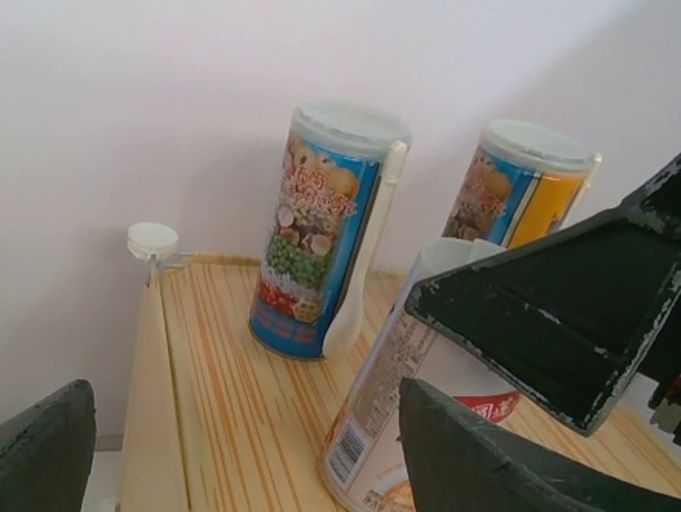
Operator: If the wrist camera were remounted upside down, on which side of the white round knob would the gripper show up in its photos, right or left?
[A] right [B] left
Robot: [B] left
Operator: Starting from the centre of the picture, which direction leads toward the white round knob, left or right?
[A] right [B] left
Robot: [B] left
